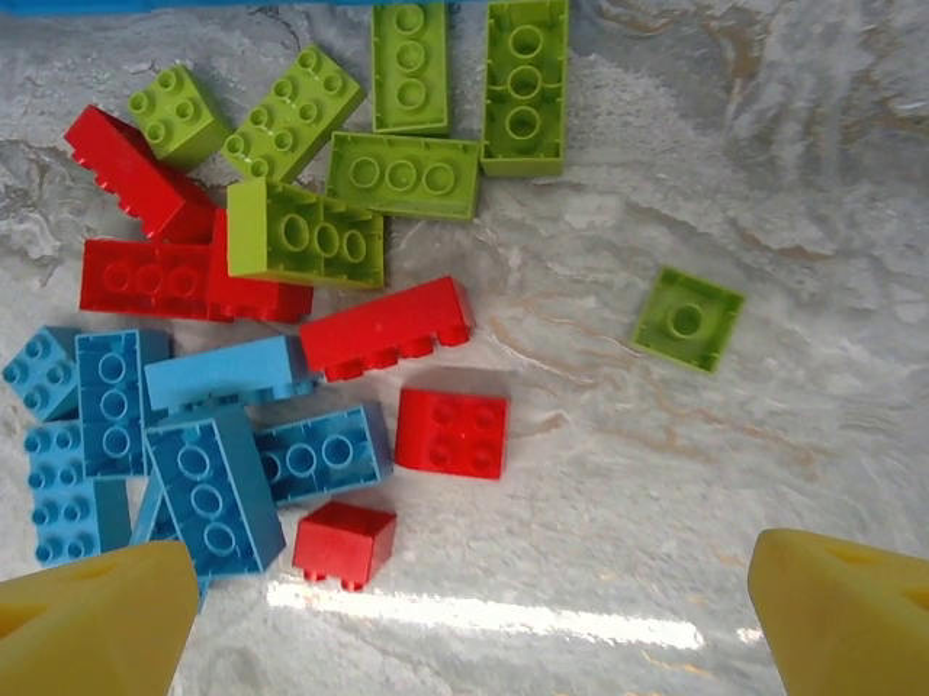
Prompt: To blur out the yellow-green lego at (311, 100) for privacy, which half of the image should I blur, right or left?
Response: left

Prompt: If I tell the robot to shift its gripper leftward in the camera frame, will that help it reach the yellow-green lego at (311, 100)?
Response: yes

